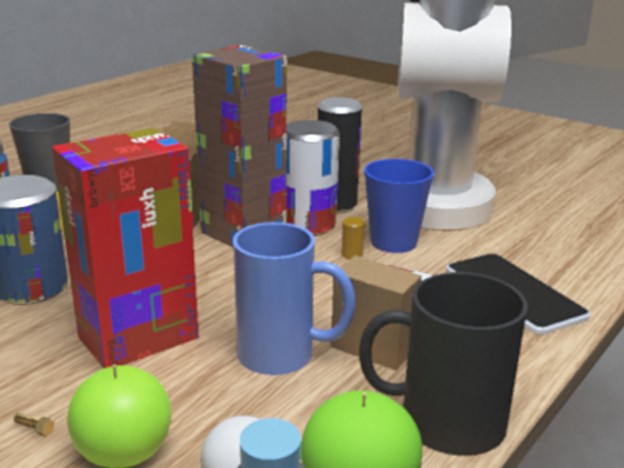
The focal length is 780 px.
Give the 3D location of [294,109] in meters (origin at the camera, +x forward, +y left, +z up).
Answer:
(1.361, 0.030, 0.218)

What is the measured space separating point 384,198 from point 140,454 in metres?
0.408

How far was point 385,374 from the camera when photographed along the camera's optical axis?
66.0 centimetres

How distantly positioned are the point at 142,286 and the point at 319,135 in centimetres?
29.5

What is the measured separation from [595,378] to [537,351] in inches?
51.41

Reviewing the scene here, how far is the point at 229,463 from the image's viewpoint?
0.495 meters

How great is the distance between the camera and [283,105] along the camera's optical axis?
32.83 inches

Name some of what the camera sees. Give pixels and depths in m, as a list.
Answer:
- cup (396, 202): 0.831 m
- phone (539, 293): 0.775 m
- mug (280, 297): 0.624 m
- box (370, 300): 0.652 m

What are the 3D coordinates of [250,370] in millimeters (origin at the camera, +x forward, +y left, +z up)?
(662, 53, -117)

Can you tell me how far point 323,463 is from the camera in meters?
0.487

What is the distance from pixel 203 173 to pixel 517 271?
0.356 meters

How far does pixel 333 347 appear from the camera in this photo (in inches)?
27.31

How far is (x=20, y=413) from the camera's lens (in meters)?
0.589

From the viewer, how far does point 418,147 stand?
92.0cm

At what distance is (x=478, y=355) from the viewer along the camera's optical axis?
532mm
